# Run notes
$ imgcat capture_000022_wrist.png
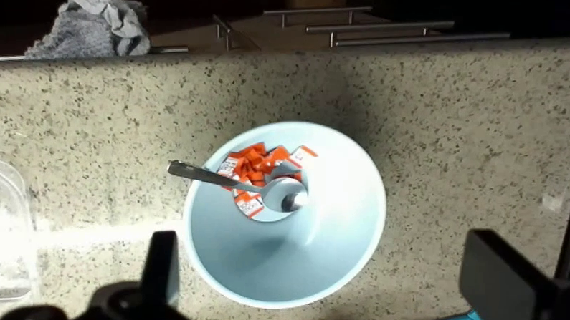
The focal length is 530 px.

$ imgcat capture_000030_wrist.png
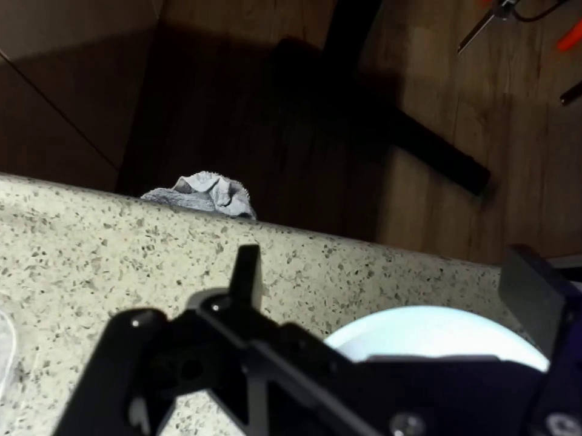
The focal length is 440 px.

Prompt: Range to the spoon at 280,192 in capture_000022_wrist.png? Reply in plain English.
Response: Around 0.525 metres.

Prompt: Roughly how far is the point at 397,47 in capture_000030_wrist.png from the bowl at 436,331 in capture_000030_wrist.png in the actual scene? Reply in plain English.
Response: I get 1.213 metres.

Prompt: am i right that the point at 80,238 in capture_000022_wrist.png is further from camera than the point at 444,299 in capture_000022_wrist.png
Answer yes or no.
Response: no

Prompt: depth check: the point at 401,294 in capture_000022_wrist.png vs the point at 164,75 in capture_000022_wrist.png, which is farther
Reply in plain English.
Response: It would be the point at 401,294 in capture_000022_wrist.png.

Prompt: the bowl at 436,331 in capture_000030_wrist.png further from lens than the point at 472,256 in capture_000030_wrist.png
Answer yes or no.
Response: no

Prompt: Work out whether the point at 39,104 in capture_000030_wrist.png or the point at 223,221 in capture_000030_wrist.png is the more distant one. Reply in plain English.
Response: That's the point at 39,104 in capture_000030_wrist.png.

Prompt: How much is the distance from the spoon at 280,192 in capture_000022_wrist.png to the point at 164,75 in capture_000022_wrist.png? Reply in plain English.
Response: Roughly 0.159 metres.

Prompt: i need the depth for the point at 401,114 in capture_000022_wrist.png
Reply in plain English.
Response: That's 0.546 metres.

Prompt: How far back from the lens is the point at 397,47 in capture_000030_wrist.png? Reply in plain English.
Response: Roughly 1.290 metres from the viewpoint.

